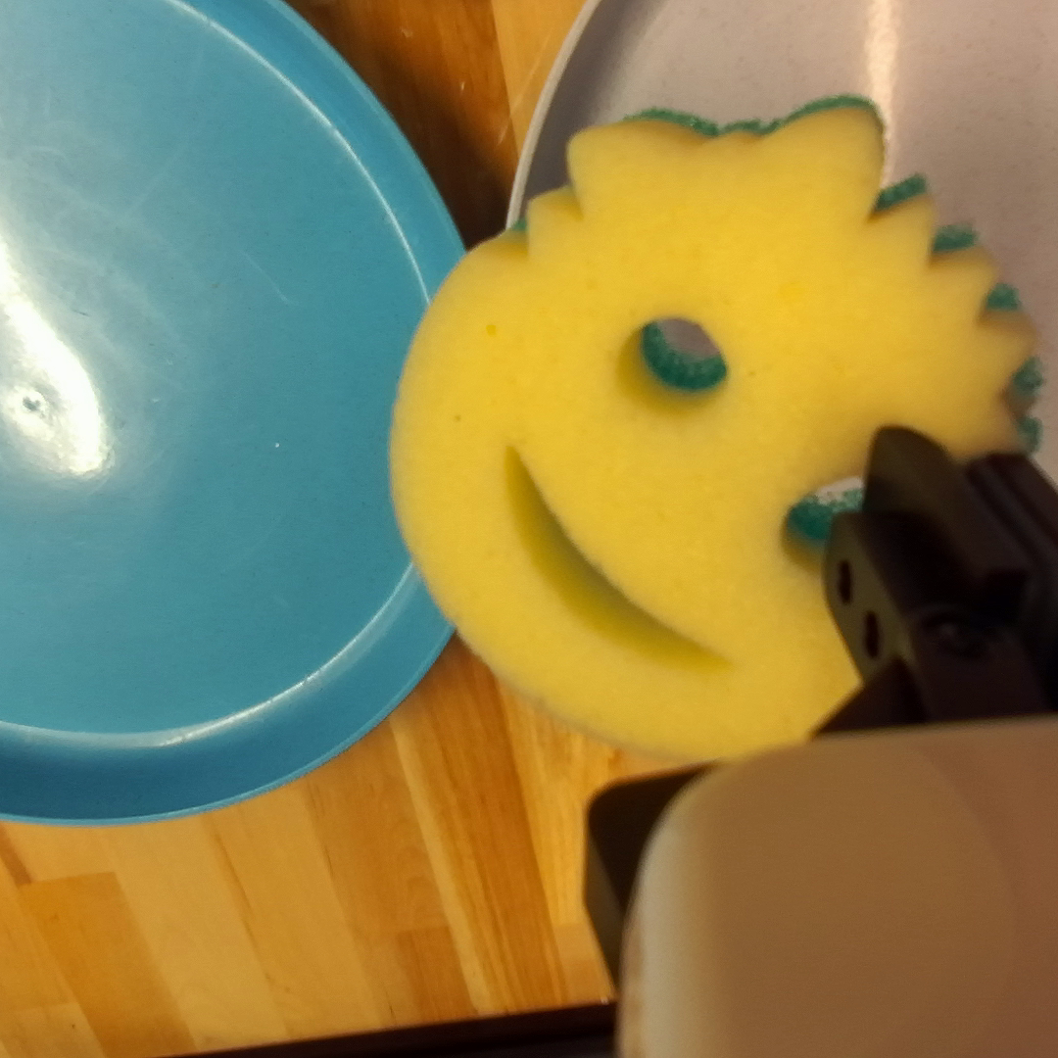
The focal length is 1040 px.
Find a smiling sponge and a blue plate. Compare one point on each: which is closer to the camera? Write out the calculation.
Smiling sponge: at (615, 450), depth ≈ 15.4 cm
Blue plate: at (27, 248), depth ≈ 25.8 cm
Depths: 15.4 < 25.8
Closer: smiling sponge
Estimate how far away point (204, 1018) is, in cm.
38.3
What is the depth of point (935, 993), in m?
0.061
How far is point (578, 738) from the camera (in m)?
0.328
